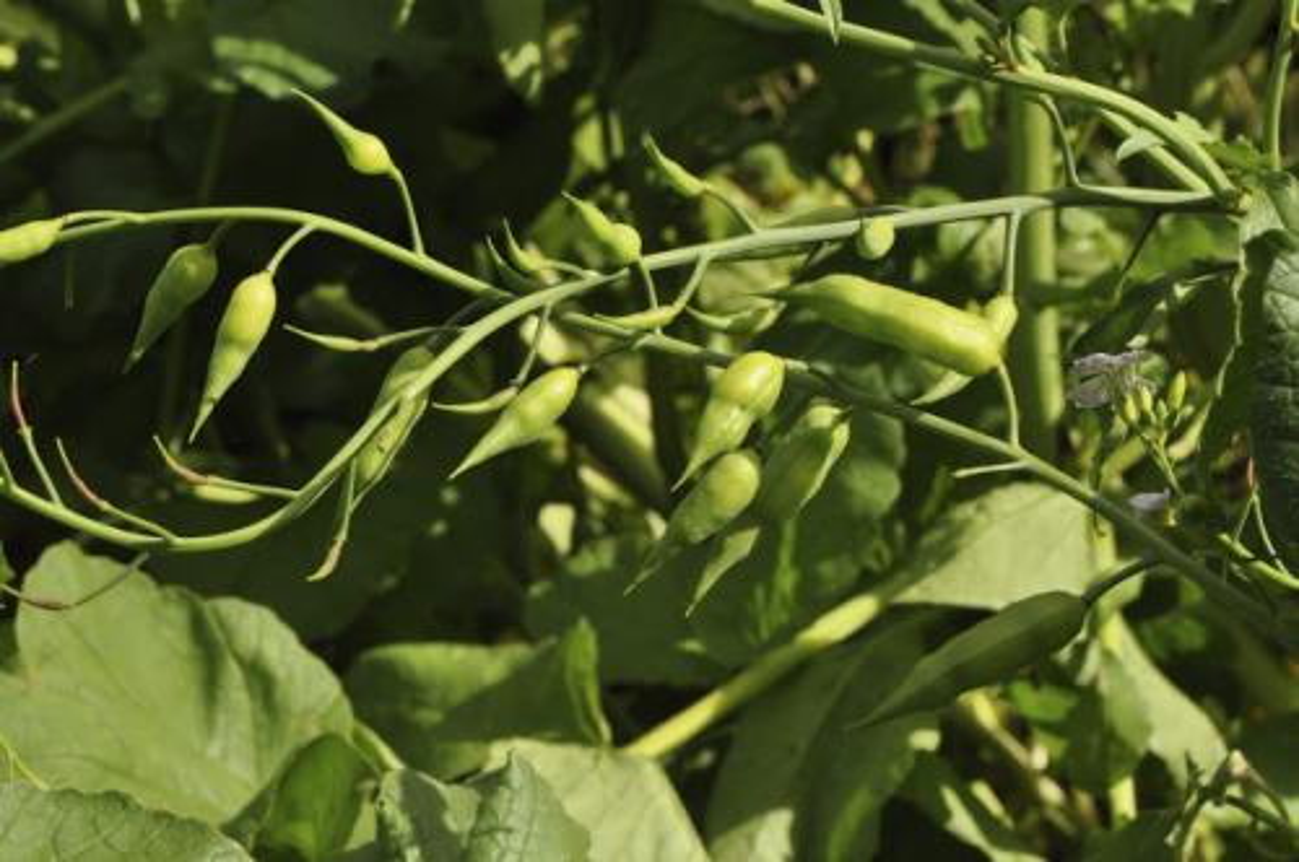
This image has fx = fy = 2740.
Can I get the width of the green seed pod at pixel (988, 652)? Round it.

approx. 1 centimetre

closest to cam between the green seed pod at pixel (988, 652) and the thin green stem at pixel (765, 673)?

the green seed pod

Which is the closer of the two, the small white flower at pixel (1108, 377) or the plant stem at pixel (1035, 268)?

the small white flower

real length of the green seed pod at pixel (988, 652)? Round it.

approx. 5 centimetres

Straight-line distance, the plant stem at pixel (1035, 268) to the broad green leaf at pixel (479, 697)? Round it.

approx. 17 centimetres

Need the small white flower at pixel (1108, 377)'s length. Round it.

approx. 2 centimetres

